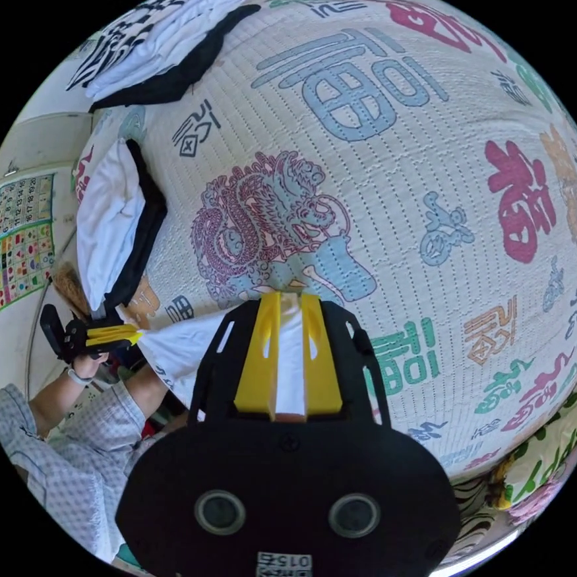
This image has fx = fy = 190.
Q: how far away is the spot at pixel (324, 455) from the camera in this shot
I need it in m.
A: 0.038
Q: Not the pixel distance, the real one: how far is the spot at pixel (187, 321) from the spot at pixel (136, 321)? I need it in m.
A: 0.157
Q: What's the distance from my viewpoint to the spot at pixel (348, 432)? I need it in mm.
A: 43
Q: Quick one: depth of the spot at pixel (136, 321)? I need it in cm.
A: 25.0
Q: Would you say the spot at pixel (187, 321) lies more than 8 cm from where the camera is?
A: yes
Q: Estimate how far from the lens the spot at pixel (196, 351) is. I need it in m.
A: 0.210
